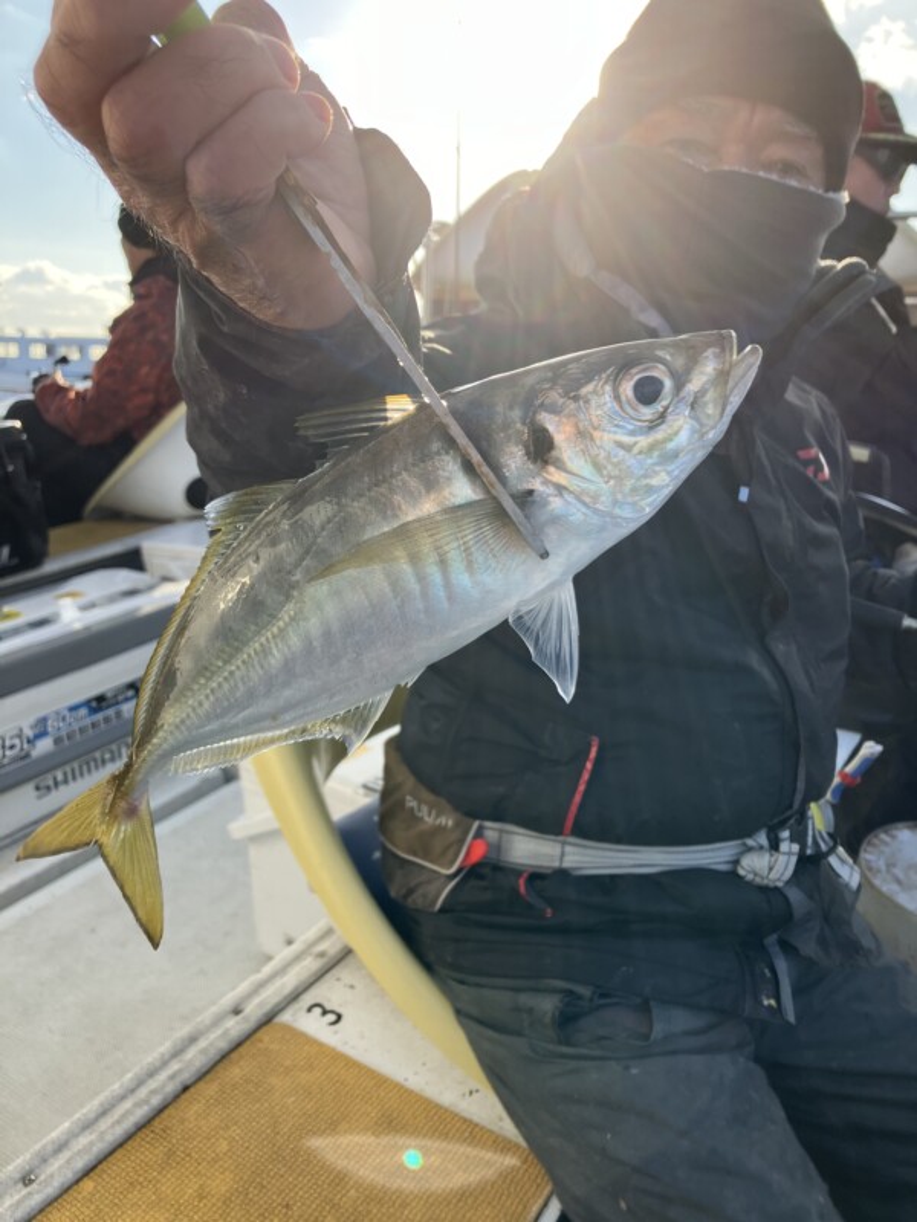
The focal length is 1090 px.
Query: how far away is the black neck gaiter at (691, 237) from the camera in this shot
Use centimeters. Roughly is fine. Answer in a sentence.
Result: The camera is separated from the black neck gaiter at (691, 237) by 84cm.
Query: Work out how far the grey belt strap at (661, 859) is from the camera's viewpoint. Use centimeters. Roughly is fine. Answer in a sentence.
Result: The grey belt strap at (661, 859) has a depth from the camera of 78cm.
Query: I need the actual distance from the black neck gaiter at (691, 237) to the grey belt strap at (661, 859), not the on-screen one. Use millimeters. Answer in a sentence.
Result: The straight-line distance between the black neck gaiter at (691, 237) and the grey belt strap at (661, 859) is 470mm.
